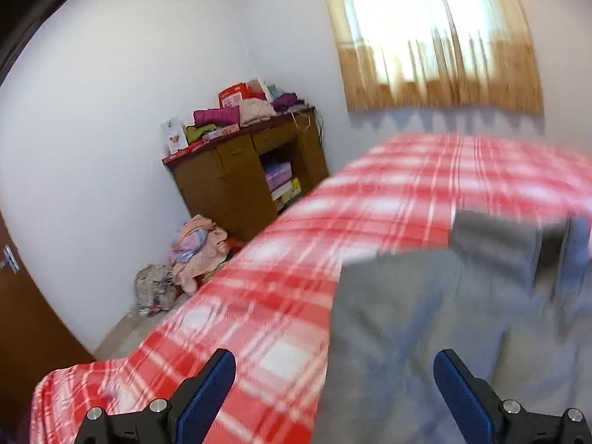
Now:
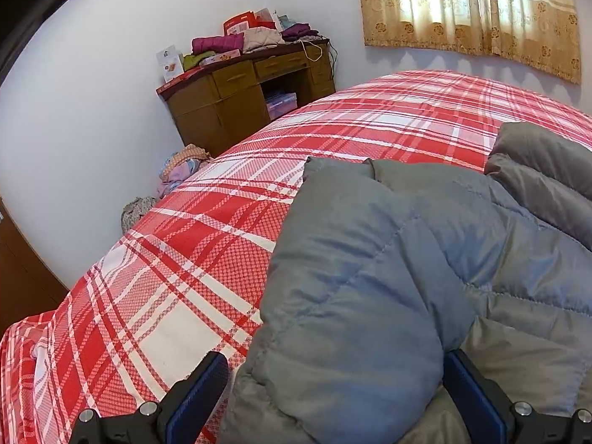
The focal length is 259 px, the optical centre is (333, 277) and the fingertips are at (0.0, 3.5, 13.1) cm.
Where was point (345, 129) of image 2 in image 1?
[355, 219]
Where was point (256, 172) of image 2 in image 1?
[300, 257]
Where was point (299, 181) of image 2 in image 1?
[336, 265]
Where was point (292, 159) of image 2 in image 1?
[324, 247]
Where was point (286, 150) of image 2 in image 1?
[317, 240]
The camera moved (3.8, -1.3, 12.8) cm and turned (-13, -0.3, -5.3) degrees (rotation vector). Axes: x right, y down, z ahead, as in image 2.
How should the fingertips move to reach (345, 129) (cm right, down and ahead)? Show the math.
Match in image 1: (355, 219)
Lens distortion: too large to triangulate
Estimated depth ≈ 28.0 cm
Right of the camera ≈ 1.4 cm
Down from the camera ≈ -18.1 cm
Offset = (right, down, depth) - fingertips = (1.4, -18.1, 28.0) - (0.0, 3.5, 13.1) = (1.4, -21.6, 14.9) cm
Would the fingertips close on that exact spot? no
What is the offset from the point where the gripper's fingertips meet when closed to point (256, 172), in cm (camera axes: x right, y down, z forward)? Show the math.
Match in image 1: (300, 257)
Lens distortion: too large to triangulate
Estimated depth ≈ 23.9 cm
Right of the camera ≈ -7.8 cm
Down from the camera ≈ -10.6 cm
Offset = (right, down, depth) - fingertips = (-7.8, -10.6, 23.9) - (0.0, 3.5, 13.1) = (-7.8, -14.1, 10.8) cm
Would the fingertips close on that exact spot? no
